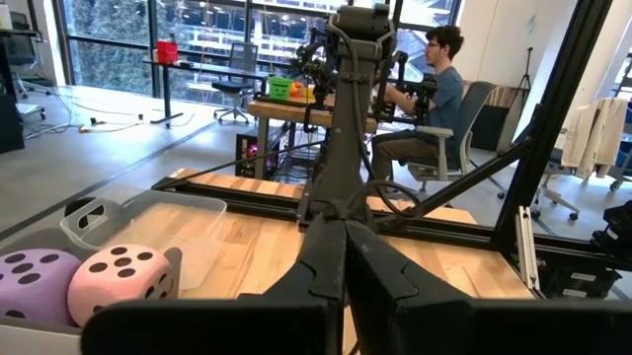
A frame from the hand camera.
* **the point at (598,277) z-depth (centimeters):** 64.5
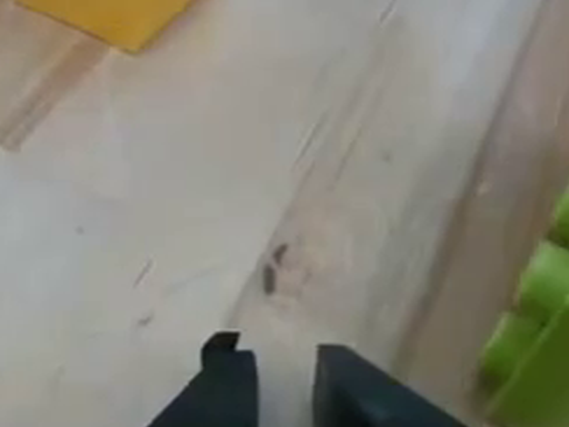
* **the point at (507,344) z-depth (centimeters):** 10.7
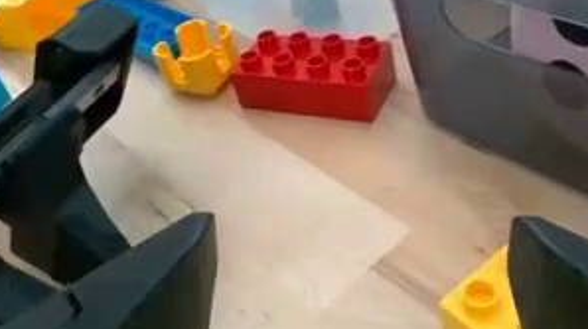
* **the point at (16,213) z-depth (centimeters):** 20.7
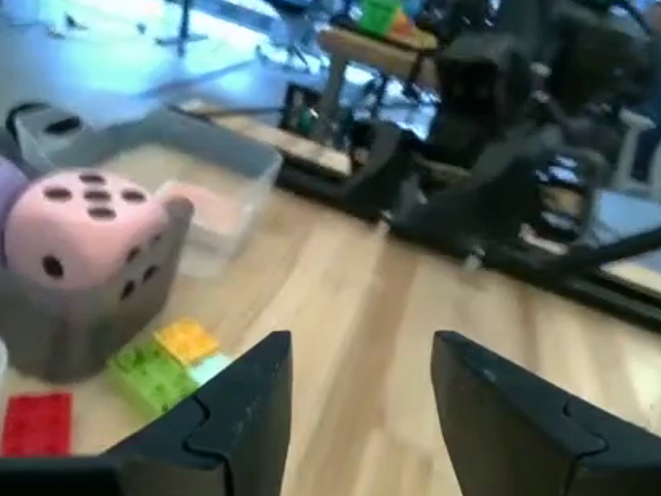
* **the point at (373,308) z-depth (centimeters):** 46.9
